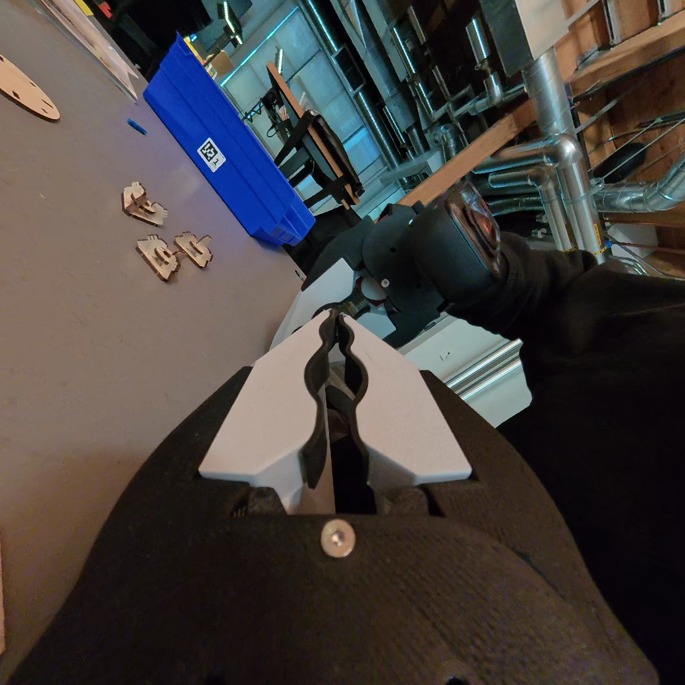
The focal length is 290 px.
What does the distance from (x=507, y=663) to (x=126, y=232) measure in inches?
10.25

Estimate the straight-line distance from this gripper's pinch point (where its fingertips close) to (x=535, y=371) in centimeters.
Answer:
27.6

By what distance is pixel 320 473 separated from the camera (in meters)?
0.209

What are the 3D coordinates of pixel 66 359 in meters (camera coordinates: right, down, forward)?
(-0.109, 0.007, 0.113)

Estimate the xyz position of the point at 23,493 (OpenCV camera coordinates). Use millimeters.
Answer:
(-90, 42, 81)

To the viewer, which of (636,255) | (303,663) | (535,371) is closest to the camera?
(303,663)

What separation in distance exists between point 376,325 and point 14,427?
0.186 metres

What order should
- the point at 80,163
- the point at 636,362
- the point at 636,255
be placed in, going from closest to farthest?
the point at 80,163 → the point at 636,362 → the point at 636,255

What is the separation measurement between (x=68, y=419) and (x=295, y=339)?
8.4 centimetres

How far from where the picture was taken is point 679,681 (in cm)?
13.7

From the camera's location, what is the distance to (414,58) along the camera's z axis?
3674 mm

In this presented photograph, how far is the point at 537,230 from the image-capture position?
3.113 m

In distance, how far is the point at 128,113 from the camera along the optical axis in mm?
349

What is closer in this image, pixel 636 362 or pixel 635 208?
pixel 636 362

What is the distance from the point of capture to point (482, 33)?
2.213 meters

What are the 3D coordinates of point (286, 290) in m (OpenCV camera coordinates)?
(-0.092, -0.086, 0.474)

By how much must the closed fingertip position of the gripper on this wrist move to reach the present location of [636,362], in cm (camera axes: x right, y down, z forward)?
(23.5, 3.0, 7.7)

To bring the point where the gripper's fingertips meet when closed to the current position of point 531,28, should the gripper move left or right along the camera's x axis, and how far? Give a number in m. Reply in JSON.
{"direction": "right", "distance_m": 1.252}

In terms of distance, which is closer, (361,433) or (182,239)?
(361,433)

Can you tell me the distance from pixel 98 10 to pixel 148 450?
2.816 meters

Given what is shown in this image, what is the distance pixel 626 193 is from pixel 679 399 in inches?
112.77

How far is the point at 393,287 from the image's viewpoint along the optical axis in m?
0.205

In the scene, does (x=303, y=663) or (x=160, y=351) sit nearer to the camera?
(x=303, y=663)

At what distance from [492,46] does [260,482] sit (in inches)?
137.38

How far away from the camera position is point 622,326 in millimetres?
258

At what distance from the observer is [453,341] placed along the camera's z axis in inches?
125.31

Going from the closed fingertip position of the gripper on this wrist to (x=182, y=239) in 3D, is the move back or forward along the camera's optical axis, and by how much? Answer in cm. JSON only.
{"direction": "forward", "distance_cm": 9.1}
